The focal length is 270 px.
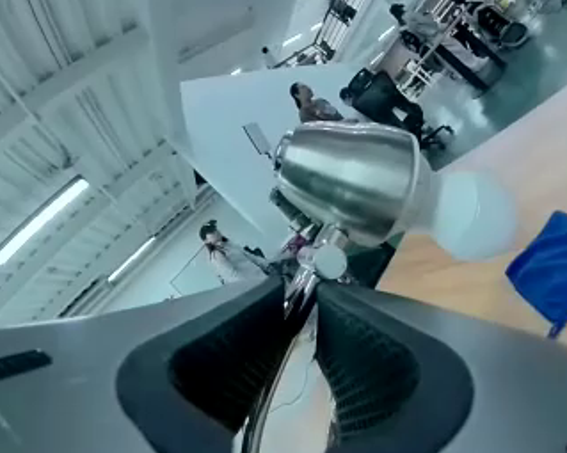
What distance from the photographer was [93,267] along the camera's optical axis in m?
4.147

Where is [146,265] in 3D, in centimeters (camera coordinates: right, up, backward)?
(-229.6, -72.4, -445.4)

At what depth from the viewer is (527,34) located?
5.389ft

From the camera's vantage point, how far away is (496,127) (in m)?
1.617

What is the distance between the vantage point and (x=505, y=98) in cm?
165.9

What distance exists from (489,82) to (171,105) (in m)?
3.375

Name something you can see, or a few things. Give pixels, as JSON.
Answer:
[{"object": "shade", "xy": [349, 176]}]

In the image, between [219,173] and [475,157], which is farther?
[219,173]

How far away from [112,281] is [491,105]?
5.737 m

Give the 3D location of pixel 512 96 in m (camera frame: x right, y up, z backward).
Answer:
(1.883, 0.962, -1.578)

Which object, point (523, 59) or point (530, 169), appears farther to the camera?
point (523, 59)

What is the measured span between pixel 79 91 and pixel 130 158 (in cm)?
158.9

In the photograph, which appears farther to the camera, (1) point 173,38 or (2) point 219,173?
(2) point 219,173

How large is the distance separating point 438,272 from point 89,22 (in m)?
2.314

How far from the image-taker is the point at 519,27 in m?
1.623

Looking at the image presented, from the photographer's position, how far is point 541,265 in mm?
299

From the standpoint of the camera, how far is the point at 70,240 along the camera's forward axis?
118.75 inches

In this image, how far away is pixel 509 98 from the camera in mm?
1620
